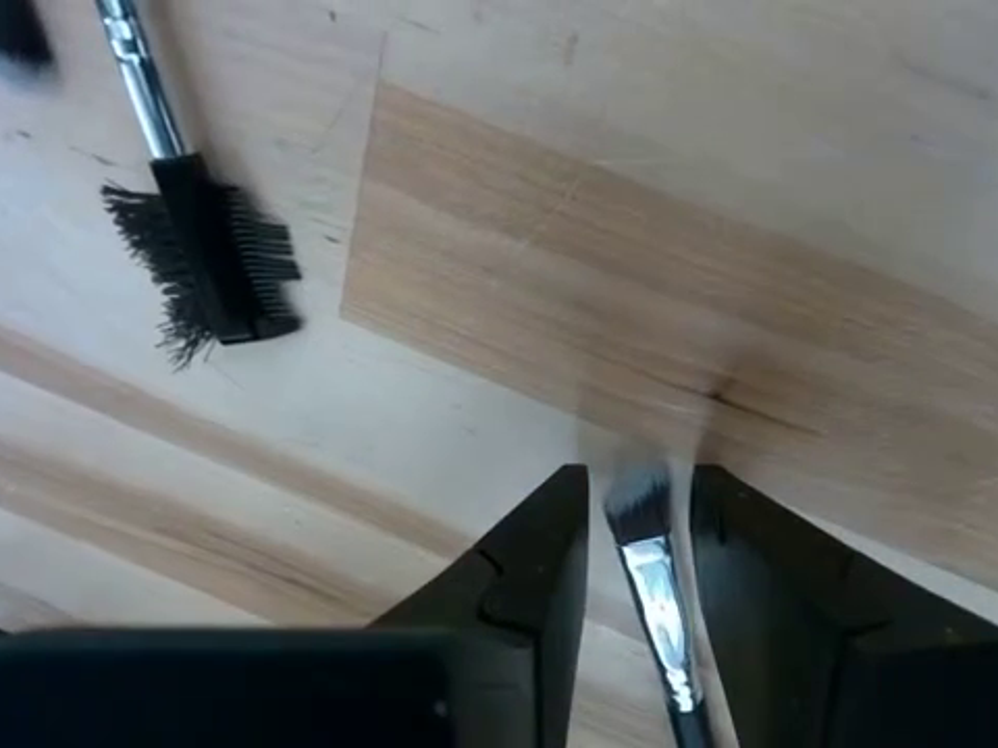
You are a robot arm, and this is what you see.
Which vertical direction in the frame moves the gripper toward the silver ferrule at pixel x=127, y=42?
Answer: up
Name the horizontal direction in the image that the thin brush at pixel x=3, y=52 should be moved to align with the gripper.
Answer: right
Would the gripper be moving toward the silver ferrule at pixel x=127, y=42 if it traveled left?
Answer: yep
